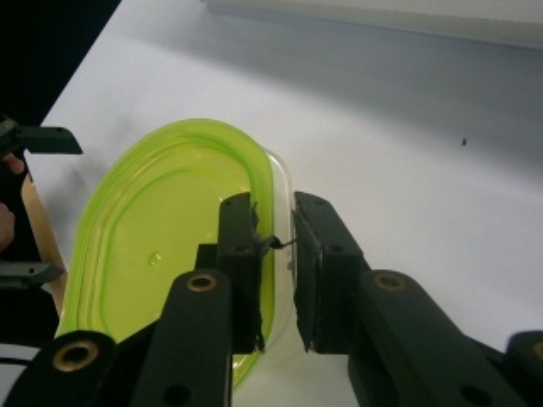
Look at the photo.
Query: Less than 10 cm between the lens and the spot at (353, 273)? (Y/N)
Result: Y.
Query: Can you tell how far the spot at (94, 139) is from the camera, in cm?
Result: 32.5 cm.
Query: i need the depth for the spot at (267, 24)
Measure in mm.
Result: 241 mm.
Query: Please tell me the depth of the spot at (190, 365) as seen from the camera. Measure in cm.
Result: 4.9 cm.
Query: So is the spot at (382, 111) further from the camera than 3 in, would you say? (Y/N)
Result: Y.
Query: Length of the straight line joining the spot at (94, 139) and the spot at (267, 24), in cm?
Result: 19.0 cm.
